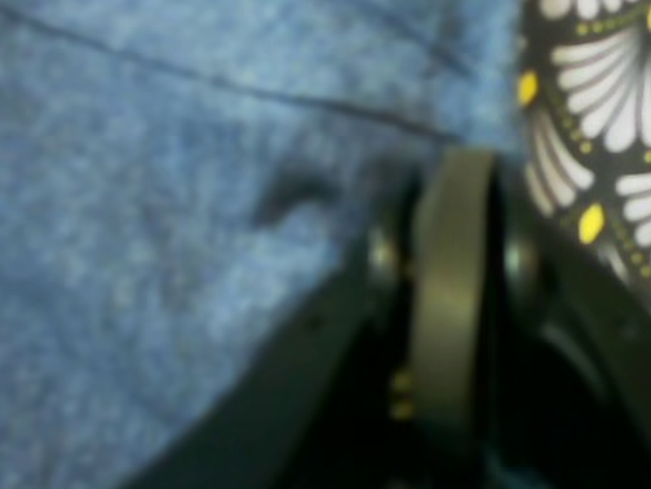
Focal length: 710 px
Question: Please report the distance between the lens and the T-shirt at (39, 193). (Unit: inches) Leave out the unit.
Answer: 5.0

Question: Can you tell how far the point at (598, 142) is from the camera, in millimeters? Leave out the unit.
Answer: 120

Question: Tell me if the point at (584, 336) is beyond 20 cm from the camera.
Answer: no

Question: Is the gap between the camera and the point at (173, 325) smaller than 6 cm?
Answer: no

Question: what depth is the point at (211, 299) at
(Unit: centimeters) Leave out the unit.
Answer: 11.6

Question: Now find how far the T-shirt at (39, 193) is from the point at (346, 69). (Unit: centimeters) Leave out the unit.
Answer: 5.3

